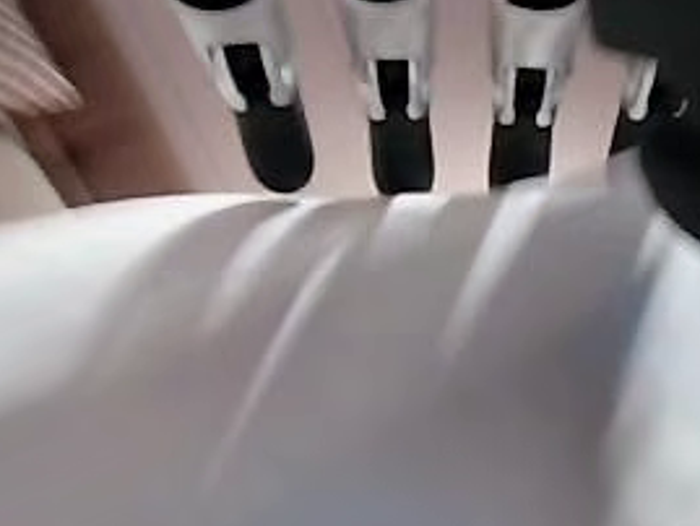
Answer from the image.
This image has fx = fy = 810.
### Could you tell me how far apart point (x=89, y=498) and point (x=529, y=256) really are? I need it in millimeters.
That's roughly 86 millimetres.

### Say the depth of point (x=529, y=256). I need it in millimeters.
It's roughly 116 millimetres from the lens.

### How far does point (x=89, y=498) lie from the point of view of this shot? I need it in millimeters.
143 millimetres, roughly.

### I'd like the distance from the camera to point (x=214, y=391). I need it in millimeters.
It's 126 millimetres away.

